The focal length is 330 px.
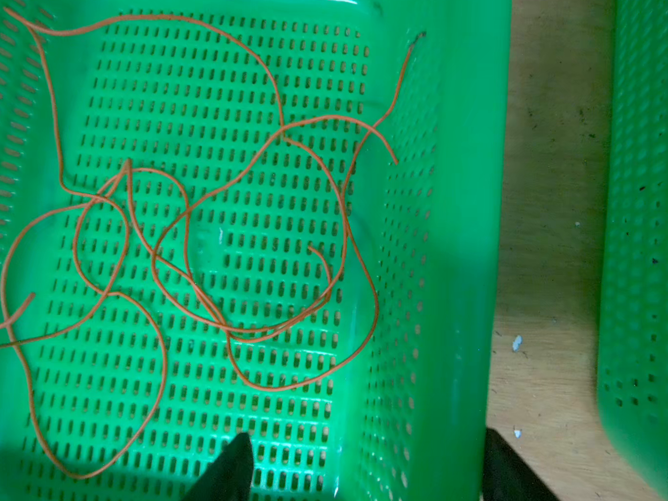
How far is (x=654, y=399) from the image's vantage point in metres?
0.11

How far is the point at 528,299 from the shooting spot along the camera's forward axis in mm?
178

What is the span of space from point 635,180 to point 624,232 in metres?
0.02

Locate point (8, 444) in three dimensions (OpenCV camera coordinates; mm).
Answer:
(-175, 98, 189)

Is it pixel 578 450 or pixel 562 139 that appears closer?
pixel 578 450

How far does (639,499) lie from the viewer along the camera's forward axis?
0.16 meters

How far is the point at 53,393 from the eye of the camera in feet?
0.62

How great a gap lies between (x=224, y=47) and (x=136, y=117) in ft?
0.22

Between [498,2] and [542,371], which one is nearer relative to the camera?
[498,2]

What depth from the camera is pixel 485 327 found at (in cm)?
8.6

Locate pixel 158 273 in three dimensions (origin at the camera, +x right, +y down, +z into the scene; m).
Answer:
(-0.099, 0.012, 0.195)

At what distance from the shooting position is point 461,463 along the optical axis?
3.24 inches

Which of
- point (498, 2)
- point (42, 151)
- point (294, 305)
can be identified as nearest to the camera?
point (498, 2)

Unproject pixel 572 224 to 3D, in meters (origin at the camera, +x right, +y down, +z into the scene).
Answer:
(0.139, -0.014, 0.181)

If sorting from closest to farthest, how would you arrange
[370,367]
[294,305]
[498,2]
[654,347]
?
[498,2]
[654,347]
[370,367]
[294,305]

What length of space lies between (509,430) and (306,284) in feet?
0.44

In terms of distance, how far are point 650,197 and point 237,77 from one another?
0.725 feet

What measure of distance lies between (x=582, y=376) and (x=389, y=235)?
131mm

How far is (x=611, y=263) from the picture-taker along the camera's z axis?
0.16m

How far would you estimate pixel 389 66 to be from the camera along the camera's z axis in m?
0.19

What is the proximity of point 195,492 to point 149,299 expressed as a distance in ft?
0.46

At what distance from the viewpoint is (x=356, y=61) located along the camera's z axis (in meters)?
0.20

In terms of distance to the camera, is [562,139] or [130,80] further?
[130,80]
